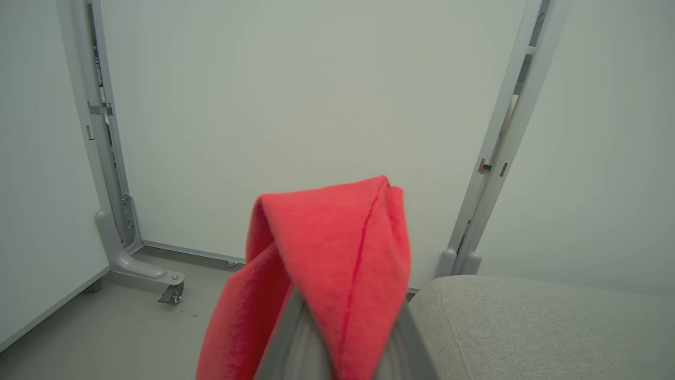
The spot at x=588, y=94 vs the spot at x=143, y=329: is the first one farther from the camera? No
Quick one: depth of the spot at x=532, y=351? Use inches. 12.2
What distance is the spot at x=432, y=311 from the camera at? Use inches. 16.2
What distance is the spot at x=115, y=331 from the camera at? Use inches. 24.7
